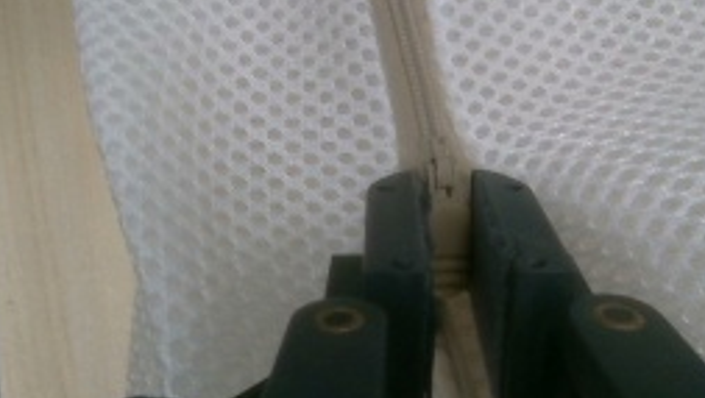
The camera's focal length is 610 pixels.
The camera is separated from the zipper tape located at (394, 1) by eleven centimetres.
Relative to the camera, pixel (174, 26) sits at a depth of eleven centimetres.
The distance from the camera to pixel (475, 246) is nine centimetres.
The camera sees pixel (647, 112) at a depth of ten centimetres.
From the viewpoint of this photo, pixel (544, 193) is ten centimetres away.
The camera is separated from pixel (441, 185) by ten centimetres.
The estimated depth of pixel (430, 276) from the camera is eight centimetres.
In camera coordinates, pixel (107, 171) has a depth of eleven centimetres.
